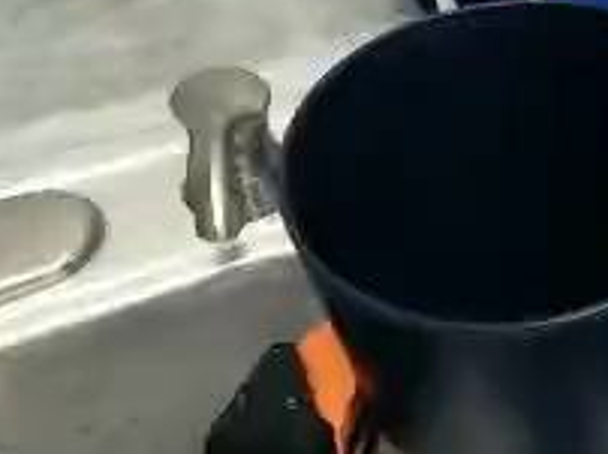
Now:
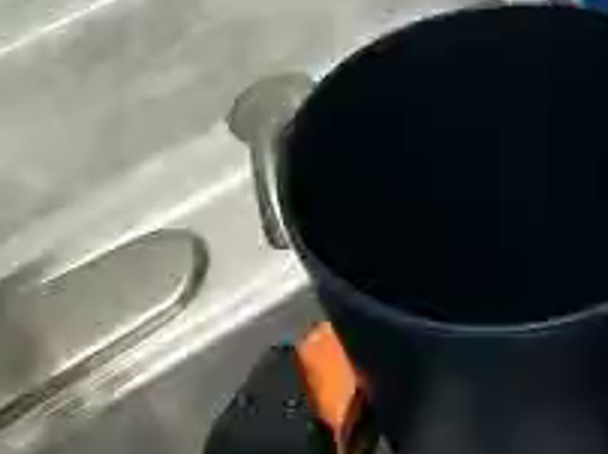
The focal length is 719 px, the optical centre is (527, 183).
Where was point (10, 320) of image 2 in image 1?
out of view
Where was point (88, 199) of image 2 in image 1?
out of view
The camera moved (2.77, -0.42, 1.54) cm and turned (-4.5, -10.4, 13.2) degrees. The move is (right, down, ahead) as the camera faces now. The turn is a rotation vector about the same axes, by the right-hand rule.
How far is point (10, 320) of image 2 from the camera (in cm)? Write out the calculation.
Match in image 1: out of view, so can't triangulate
Estimated depth ≈ 32.9 cm
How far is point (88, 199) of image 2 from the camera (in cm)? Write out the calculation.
Match in image 1: out of view, so can't triangulate
Estimated depth ≈ 38.1 cm
